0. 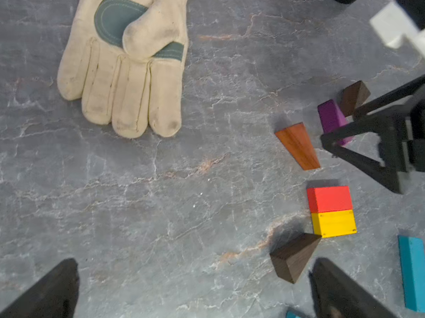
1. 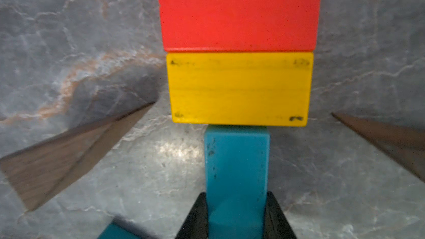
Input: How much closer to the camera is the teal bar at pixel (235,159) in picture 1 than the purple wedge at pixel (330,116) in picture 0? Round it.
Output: 27 cm
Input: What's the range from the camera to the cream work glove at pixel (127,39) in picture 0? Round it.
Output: 26 cm
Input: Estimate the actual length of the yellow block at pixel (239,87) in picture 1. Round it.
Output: 6 cm
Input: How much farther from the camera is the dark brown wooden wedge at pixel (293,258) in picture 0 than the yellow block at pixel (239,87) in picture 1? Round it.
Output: 19 cm
